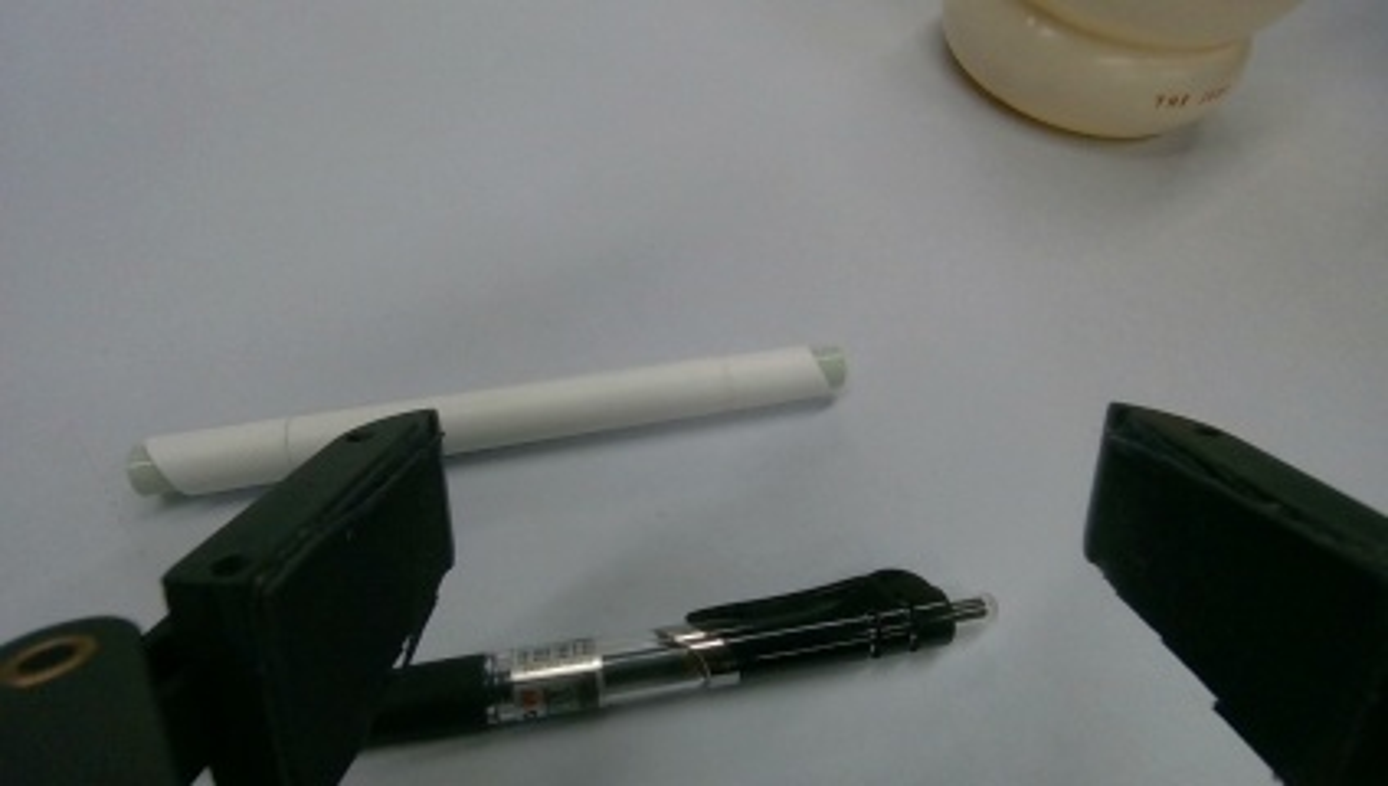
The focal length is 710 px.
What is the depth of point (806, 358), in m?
0.166
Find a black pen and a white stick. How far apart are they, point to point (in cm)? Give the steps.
Black pen: pixel (721, 643), depth ≈ 12.9 cm
White stick: pixel (495, 414), depth ≈ 15.0 cm
Difference in the image plane ≈ 6.2 cm
Depth difference = 15.0 - 12.9 = 2.1 cm
Total distance = sqrt(difference in the image plane^2 + depth difference^2) = sqrt(6.2^2 + 2.1^2) = 6.5 cm
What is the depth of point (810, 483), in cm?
16.0
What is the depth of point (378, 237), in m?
0.187
